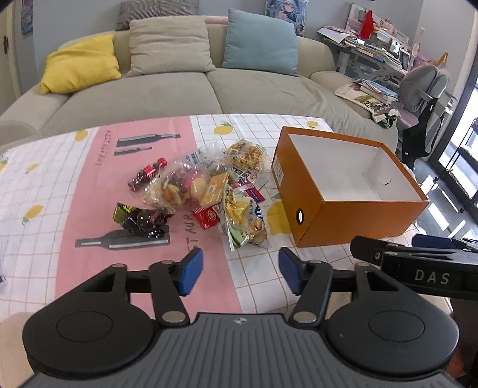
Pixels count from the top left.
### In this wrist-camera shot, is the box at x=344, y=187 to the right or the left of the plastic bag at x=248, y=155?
right

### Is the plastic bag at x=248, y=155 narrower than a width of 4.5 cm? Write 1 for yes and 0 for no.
0

